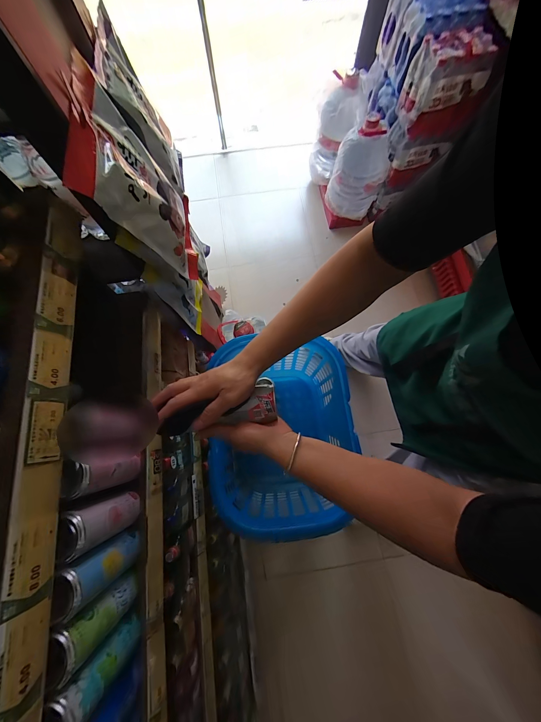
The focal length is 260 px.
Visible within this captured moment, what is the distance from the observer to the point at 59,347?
293mm

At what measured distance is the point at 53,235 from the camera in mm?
309

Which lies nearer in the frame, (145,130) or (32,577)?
(32,577)

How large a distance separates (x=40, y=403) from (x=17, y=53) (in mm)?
315

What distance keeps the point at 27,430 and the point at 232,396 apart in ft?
0.67

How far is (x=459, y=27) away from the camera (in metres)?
0.99

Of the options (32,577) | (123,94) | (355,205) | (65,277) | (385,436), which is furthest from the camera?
(355,205)

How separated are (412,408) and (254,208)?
1.62 meters

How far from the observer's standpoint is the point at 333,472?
332mm

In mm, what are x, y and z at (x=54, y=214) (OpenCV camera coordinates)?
(-257, -174, 312)

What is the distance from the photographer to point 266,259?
1.54 metres

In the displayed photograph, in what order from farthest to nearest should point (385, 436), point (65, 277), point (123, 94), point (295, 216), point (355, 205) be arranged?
point (295, 216) → point (355, 205) → point (385, 436) → point (123, 94) → point (65, 277)

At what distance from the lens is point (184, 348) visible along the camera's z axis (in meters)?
0.83

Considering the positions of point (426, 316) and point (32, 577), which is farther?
point (426, 316)

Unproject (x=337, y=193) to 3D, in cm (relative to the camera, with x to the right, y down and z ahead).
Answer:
(36.3, -90.0, 141.7)

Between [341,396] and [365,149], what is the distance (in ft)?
4.33

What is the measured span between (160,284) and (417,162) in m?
1.44

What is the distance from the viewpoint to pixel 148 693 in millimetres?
382

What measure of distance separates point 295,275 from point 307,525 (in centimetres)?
130.4

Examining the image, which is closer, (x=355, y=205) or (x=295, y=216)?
(x=355, y=205)

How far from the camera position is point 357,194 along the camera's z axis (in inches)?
55.37

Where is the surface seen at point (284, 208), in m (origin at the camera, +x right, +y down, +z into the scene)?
(0.097, -1.029, 1.772)

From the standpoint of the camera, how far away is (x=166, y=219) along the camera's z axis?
39.0cm
